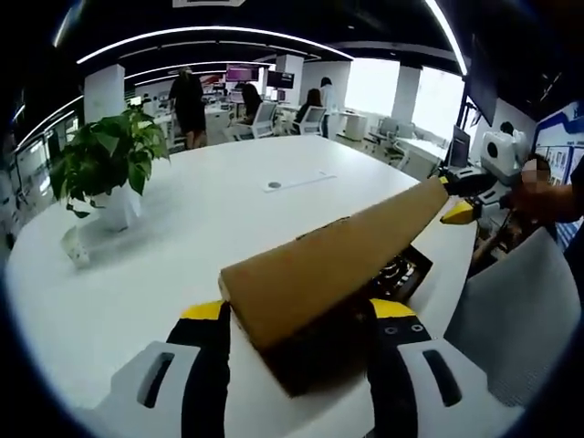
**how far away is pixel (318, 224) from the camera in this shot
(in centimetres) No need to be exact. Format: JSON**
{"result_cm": 47}

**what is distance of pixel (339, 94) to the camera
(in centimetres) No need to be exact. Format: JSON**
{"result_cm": 513}

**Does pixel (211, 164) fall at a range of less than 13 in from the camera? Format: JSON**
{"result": false}

